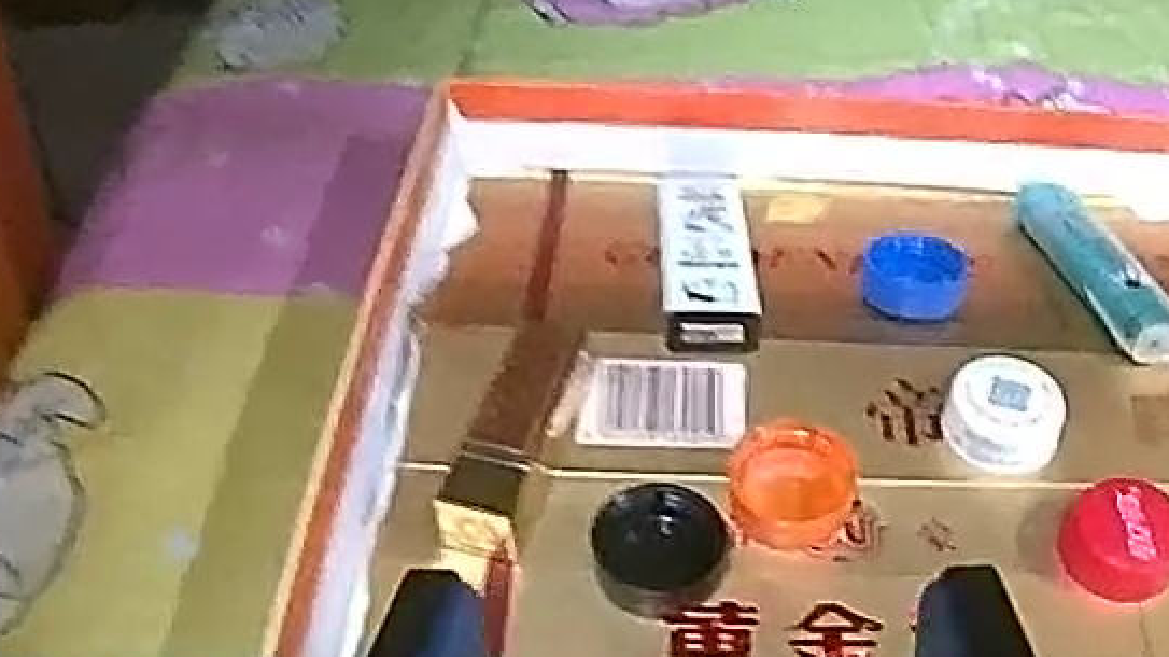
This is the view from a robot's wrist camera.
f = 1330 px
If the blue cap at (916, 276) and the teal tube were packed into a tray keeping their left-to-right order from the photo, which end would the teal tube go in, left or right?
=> right
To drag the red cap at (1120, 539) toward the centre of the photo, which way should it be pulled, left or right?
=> left
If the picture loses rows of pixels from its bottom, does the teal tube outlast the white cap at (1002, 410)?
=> yes
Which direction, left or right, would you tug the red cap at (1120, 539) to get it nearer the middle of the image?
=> left
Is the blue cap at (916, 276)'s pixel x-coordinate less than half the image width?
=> no
